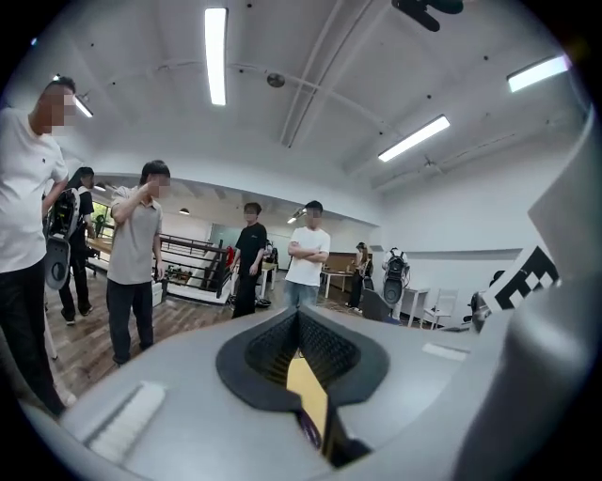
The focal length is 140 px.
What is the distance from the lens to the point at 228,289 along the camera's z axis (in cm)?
297.4

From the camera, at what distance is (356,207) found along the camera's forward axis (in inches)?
136.99

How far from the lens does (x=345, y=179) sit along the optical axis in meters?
3.427

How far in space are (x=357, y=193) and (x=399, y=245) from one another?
1.738m

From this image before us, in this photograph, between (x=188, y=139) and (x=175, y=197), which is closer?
(x=188, y=139)

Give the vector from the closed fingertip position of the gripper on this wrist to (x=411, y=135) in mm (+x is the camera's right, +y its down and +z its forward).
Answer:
(1602, -1540, 1341)

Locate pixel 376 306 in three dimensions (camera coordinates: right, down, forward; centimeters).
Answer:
(94.8, 83.4, 152.1)

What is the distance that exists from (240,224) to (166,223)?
3.087 metres

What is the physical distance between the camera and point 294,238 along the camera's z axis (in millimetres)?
1617

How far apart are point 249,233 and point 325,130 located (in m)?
2.572

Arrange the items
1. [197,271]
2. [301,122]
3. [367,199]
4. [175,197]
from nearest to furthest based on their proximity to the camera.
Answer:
[301,122] → [197,271] → [367,199] → [175,197]

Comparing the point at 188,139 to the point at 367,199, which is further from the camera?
the point at 367,199

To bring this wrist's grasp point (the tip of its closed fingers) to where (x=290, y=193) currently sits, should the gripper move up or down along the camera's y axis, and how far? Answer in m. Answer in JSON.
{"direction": "up", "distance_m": 1.014}

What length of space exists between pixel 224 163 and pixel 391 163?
3760 millimetres

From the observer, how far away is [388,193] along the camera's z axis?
142.56 inches

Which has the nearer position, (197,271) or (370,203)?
(197,271)

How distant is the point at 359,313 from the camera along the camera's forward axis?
9.877ft

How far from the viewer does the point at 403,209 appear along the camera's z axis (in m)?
3.154

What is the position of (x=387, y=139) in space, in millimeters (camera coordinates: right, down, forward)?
(1781, -2026, 2266)

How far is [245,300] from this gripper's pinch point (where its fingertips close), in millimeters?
1923

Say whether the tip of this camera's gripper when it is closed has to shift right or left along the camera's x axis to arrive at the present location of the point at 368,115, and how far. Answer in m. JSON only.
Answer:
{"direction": "right", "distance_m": 0.988}

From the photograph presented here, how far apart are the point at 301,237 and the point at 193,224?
5290mm

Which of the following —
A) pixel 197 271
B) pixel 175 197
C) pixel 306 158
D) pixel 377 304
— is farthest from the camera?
pixel 175 197

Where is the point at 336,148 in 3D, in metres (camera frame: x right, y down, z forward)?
(0.869, -2.125, 2.962)

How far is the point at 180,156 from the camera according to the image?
2208mm

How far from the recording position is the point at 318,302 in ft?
11.951

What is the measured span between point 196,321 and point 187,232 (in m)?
4.505
